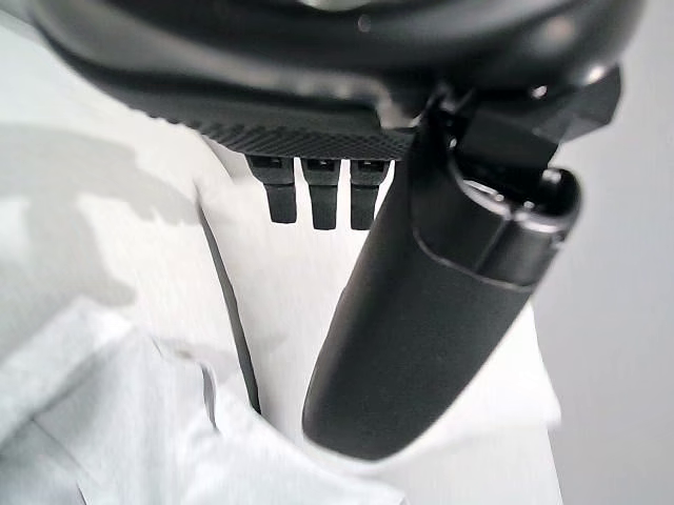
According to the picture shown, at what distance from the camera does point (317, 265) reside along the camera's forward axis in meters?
0.400

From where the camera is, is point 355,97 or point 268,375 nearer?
point 355,97

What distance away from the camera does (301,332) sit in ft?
1.256

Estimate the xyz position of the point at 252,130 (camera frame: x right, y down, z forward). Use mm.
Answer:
(-19, -26, 62)

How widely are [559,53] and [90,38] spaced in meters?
0.065

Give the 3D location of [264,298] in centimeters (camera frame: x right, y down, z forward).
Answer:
(-10.7, 4.1, 39.1)

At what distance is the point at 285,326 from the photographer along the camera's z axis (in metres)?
0.385

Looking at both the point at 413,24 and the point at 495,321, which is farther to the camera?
the point at 495,321

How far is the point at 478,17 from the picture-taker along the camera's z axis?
40 millimetres

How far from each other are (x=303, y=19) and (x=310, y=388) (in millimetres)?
100

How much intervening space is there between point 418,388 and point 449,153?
55mm

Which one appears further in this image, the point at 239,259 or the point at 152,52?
the point at 239,259

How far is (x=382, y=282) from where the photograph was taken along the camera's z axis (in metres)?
0.064

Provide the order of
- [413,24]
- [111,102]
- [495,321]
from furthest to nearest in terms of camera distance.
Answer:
[111,102], [495,321], [413,24]

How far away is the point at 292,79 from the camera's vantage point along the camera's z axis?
0.048 metres

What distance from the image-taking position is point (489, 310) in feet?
0.199

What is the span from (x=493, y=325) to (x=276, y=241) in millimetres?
367

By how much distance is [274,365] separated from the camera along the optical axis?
0.379 m

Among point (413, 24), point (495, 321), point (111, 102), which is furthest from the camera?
point (111, 102)

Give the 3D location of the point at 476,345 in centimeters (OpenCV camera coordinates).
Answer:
(2.6, 1.7, 6.7)

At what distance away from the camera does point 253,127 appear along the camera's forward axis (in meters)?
0.060

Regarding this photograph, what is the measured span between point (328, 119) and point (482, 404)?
45.0 cm
